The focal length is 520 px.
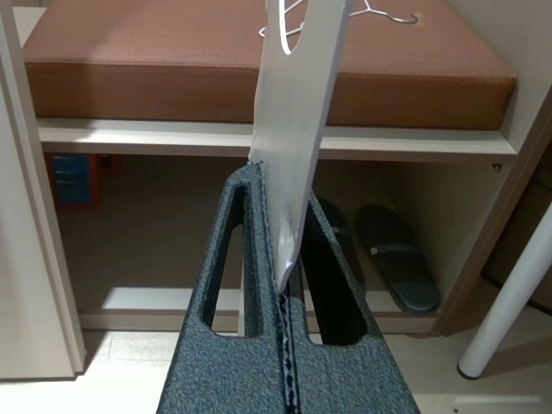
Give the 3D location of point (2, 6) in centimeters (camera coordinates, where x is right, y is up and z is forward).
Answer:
(-27.1, 19.8, 48.4)

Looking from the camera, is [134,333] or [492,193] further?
[134,333]

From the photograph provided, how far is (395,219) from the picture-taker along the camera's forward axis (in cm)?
111.6

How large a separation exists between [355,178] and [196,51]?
24.39 inches

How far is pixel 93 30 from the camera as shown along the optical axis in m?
0.73

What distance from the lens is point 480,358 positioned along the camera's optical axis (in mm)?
917

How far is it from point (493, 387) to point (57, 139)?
83.9 centimetres

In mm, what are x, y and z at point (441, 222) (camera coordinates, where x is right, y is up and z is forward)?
(294, -27, 973)

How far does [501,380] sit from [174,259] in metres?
0.64

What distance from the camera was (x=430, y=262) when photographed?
40.00 inches

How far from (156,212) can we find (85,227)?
6.09 inches

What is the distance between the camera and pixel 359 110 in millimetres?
757

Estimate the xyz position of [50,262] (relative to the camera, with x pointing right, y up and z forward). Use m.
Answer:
(-0.312, -0.076, 0.687)

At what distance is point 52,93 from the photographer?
68.7 centimetres

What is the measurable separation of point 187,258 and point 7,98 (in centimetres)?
55.9

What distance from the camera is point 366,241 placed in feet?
3.51

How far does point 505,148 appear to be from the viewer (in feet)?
2.52

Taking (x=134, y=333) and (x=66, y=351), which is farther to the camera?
(x=134, y=333)

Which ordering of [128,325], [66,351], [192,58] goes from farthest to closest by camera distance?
1. [128,325]
2. [66,351]
3. [192,58]

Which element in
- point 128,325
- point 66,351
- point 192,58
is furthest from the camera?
point 128,325

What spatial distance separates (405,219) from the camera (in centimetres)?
112.3

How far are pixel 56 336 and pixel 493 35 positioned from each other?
819 mm

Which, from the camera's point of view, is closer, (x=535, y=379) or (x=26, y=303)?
(x=26, y=303)
